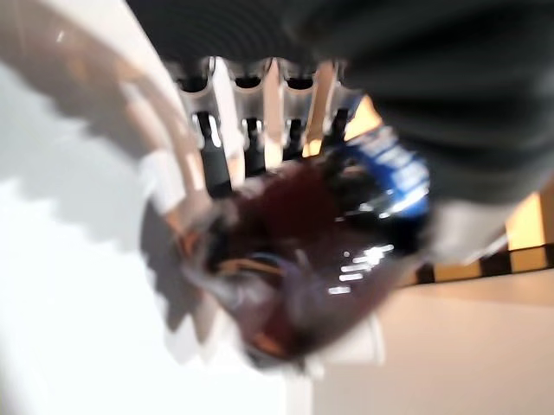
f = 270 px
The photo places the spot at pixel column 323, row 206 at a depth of 107mm.
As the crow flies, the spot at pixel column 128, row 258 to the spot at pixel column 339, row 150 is 112mm.
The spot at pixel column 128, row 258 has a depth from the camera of 133mm.
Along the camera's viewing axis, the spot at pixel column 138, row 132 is 142mm out.
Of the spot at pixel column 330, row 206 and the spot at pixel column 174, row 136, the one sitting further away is the spot at pixel column 174, row 136.
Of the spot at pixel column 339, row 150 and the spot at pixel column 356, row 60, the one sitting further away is the spot at pixel column 339, row 150.
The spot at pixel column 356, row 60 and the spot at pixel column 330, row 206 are 58mm apart.
